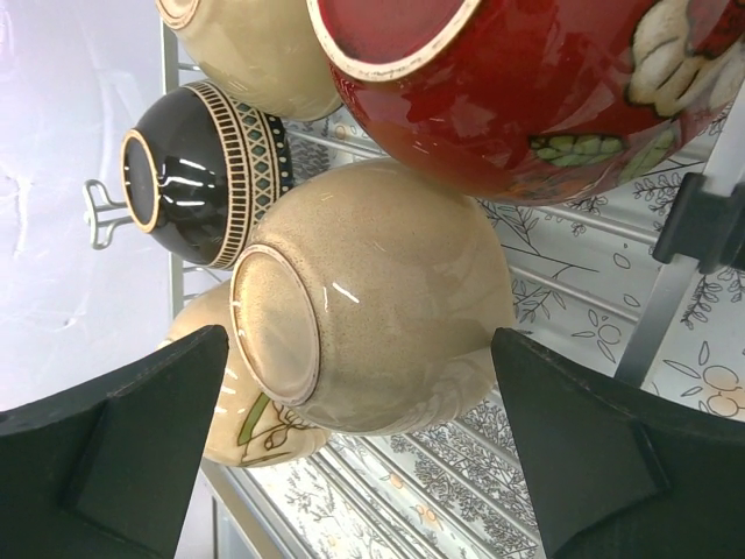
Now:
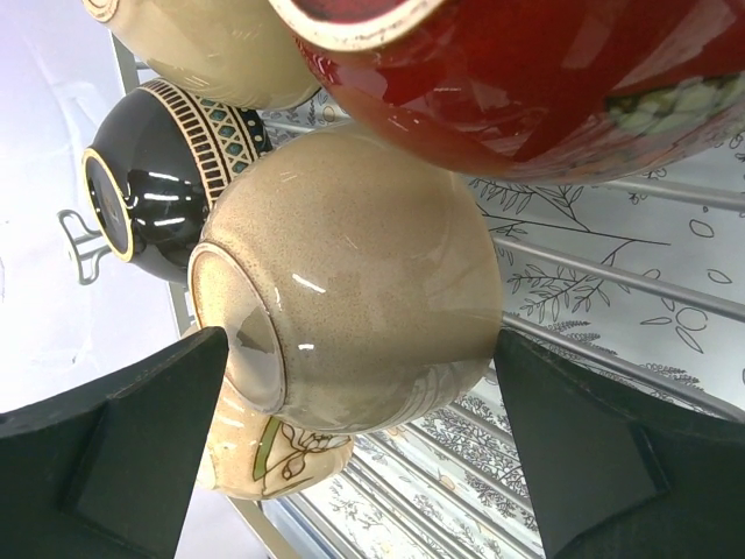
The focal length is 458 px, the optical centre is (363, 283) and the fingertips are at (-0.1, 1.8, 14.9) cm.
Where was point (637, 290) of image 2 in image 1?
[571, 307]
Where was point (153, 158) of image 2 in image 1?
[187, 148]
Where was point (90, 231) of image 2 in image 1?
[111, 202]
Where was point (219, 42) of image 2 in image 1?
[262, 57]
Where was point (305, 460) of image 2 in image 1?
[288, 434]
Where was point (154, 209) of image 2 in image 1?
[182, 190]
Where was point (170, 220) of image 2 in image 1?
[192, 202]
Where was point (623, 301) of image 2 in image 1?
[559, 315]
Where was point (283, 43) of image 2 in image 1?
[314, 64]
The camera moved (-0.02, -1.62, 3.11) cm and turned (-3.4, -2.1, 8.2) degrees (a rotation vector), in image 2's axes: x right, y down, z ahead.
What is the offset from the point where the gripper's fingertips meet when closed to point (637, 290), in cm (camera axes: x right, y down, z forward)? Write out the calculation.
Match in image 1: (571, 307)
Lens distortion: small
Corrected for the turn = (571, 307) rotated by (3.4, 2.1, -8.2) degrees = (591, 248)
Parallax in x = 591 - 637 = -46 px
Pixels from centre = 591 - 363 = 228 px
Depth = (focal length × move right - pixels from centre × move ahead) / parallax = (458 × (-0.02) - 228 × 3.11) / (-46) = (-9.16 - 709.08) / (-46) = -718.24 / (-46) = 15.6 cm
Right of the camera = (x - centre x) × depth / focal length = (637 - 363) × 15.6 / 458 = 9.3 cm
Down from the camera = (y - centre y) × depth / focal length = (290 - 283) × 15.6 / 458 = 0.2 cm
Offset = (right, down, depth) - fingertips = (9.3, 0.2, 15.6) - (-0.1, 1.8, 14.9) = (9.4, -1.6, 0.7) cm
Between the fingers? no
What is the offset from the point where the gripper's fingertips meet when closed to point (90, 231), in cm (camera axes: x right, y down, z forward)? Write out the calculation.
Match in image 1: (111, 202)
Lens distortion: small
Corrected for the turn = (111, 202) rotated by (3.4, 2.1, -8.2) degrees = (119, 211)
Parallax in x = 119 - 90 = 29 px
Pixels from centre = 119 - 363 = -244 px
Depth = (focal length × move right - pixels from centre × move ahead) / parallax = (458 × (-0.02) - (-244) × 3.11) / 29 = (-9.16 - (-758.84)) / 29 = 749.68 / 29 = 25.9 cm
Right of the camera ≈ -15.6 cm
Down from the camera ≈ -3.0 cm
Offset = (right, down, depth) - fingertips = (-15.6, -3.0, 25.9) - (-0.1, 1.8, 14.9) = (-15.5, -4.8, 11.0) cm
Between the fingers? no
